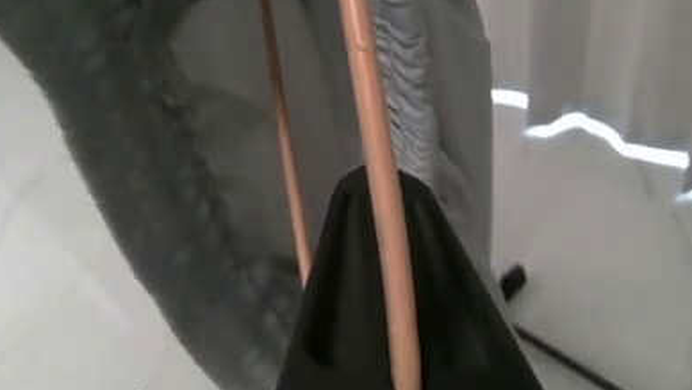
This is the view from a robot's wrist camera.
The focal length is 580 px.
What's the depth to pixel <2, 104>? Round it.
The camera is 2.2 m from pixel <2, 104>.

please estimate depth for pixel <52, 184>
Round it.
Looks like 1.8 m.

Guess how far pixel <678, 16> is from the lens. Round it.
Its depth is about 1.1 m.

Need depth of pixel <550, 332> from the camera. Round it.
That's 1.2 m.

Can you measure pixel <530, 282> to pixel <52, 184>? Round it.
I'd say 1.5 m.

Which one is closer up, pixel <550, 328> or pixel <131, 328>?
Pixel <550, 328> is closer.

